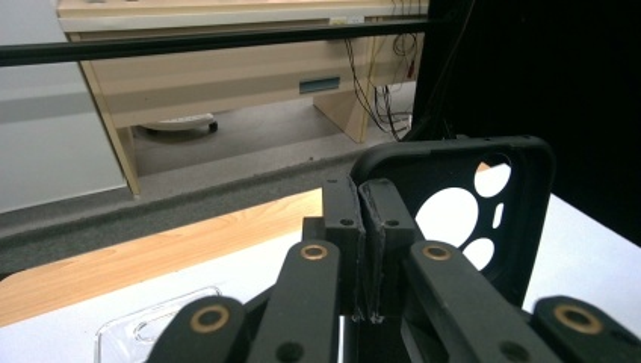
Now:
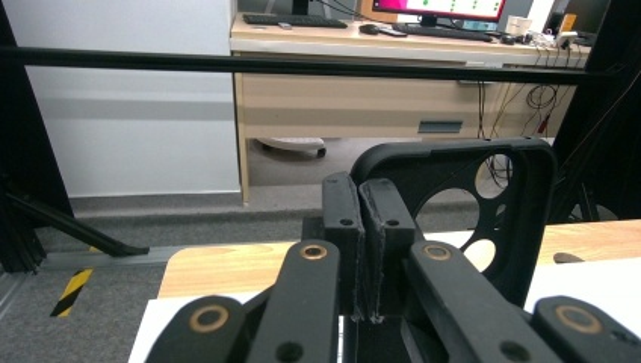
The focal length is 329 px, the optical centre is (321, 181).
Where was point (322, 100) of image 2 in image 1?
[193, 75]
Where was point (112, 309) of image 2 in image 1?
out of view
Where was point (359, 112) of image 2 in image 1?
[235, 82]
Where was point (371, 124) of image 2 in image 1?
[251, 93]
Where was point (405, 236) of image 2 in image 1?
on the gripper
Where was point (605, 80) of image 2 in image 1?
[445, 26]
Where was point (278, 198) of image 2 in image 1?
[173, 184]
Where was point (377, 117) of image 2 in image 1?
[255, 84]
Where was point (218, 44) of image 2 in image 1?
[45, 26]
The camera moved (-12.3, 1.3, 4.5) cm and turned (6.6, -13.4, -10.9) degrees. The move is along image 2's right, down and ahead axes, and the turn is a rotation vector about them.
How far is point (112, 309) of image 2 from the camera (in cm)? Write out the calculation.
Same point in image 1: out of view, so can't triangulate
Depth by eye ≈ 102.9 cm
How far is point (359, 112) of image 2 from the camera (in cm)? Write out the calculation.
Same point in image 1: (235, 82)
Lens distortion: small
Without the rotation = (235, 82) rotated by (-6.6, 13.4, 10.9) degrees = (330, 118)
Shift in x = 330 - 359 = -29 px
Pixels from centre = 330 - 321 = 9 px
Depth = (focal length · move right - pixels from centre · move ahead) / shift = (329 · (-12.3) - 9 · 4.5) / (-29) = (-4046.7 - 40.5) / (-29) = -4087.2 / (-29) = 140.9 cm
